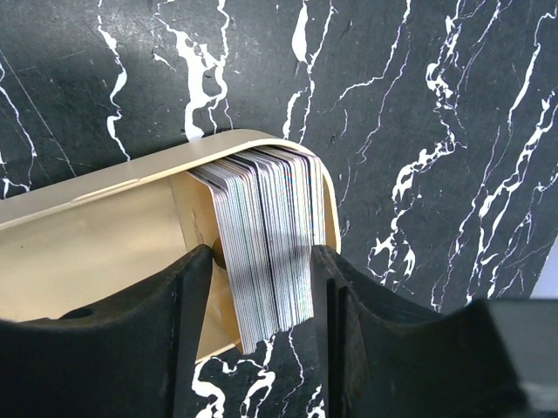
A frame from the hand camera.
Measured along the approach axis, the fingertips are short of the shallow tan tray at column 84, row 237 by 1.8 centimetres.
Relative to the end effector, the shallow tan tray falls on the left.
